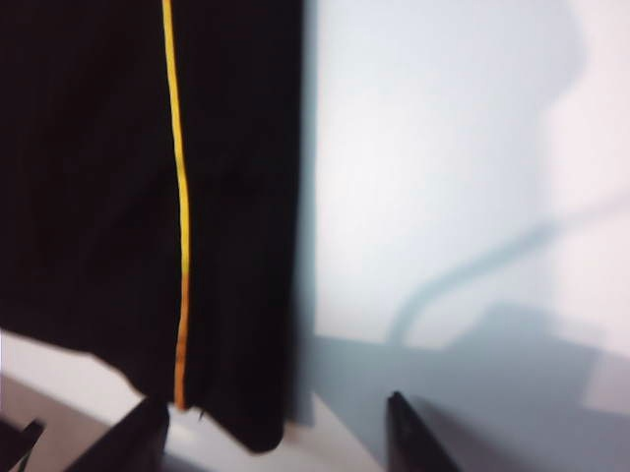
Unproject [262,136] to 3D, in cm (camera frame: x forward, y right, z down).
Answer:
(11.5, -1.5, -2.5)

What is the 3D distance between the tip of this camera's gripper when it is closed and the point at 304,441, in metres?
0.045

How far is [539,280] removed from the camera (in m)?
0.092

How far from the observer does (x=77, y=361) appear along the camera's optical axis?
18.6cm

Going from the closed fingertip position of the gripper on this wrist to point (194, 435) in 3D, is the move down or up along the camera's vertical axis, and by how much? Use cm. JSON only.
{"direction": "down", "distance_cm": 3.4}

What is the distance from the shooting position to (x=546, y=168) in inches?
3.43

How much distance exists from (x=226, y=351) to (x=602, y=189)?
0.336ft

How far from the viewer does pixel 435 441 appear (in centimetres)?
8.2

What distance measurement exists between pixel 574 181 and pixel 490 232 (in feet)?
0.060

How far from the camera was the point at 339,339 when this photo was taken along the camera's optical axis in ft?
0.392

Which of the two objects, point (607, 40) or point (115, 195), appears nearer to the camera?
point (607, 40)

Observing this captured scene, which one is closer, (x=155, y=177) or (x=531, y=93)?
(x=531, y=93)

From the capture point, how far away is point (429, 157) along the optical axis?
9.7 cm

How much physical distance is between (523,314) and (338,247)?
4.5 centimetres

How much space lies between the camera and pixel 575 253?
8.8 centimetres

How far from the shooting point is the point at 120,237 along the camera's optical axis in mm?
149

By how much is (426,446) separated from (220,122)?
0.295ft

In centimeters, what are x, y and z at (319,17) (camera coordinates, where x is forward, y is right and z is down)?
(10.2, 0.0, -5.0)

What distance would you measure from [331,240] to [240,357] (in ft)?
0.149

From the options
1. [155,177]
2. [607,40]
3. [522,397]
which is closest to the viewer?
[607,40]

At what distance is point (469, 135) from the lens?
93mm

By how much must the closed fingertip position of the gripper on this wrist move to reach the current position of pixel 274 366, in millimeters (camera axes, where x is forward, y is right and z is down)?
(35, -5, 1)

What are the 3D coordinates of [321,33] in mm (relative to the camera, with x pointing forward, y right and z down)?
(103, 0, -46)

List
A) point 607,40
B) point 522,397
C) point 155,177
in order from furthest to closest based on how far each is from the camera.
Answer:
point 155,177 > point 522,397 > point 607,40

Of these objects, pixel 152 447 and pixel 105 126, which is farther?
pixel 105 126

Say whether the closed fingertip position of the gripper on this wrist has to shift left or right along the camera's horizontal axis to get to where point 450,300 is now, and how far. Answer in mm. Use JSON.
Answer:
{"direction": "right", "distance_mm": 39}

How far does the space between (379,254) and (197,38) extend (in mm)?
74
